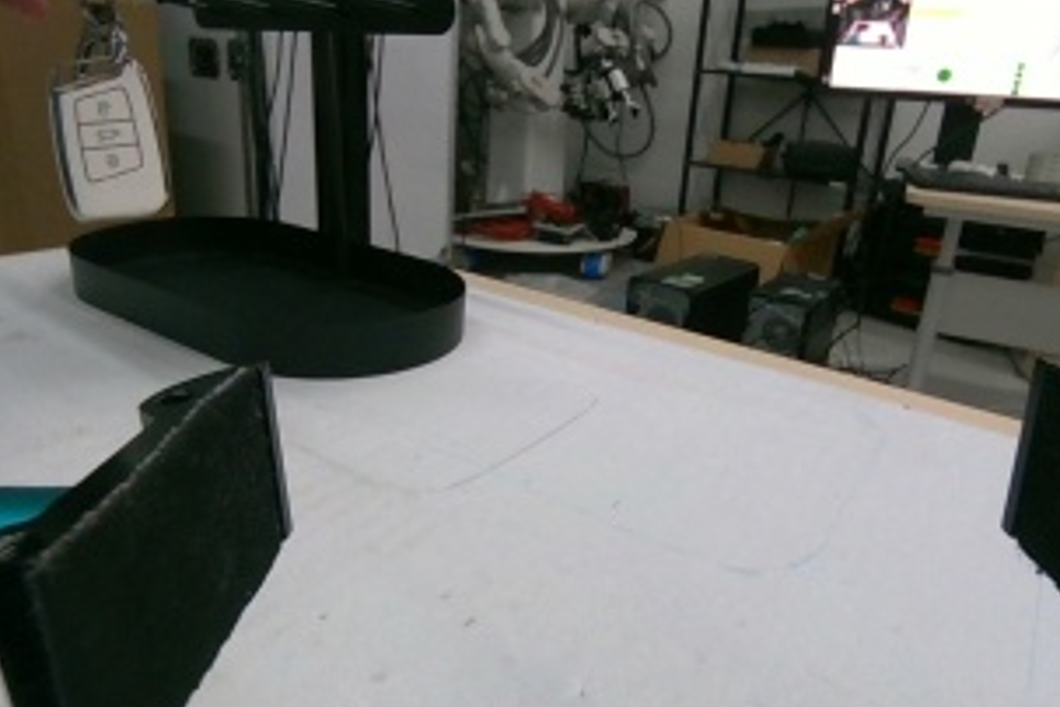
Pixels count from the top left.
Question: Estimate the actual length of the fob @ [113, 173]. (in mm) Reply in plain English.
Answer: Maybe 61 mm.

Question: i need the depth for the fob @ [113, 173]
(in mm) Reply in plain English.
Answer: 308 mm, roughly.

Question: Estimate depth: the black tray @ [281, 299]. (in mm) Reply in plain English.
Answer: Roughly 521 mm from the viewpoint.

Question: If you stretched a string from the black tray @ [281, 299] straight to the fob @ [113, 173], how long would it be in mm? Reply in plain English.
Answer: That's roughly 216 mm.

